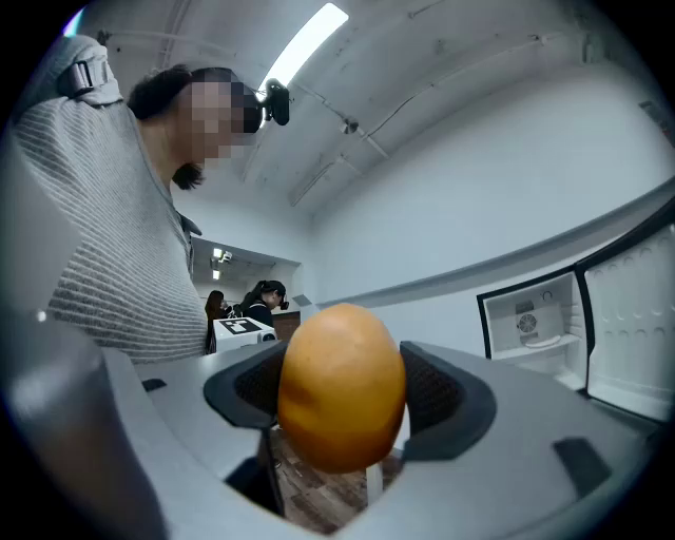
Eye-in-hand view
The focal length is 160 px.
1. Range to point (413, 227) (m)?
1.44
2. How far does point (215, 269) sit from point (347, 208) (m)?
4.83
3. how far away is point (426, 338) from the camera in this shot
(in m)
1.27
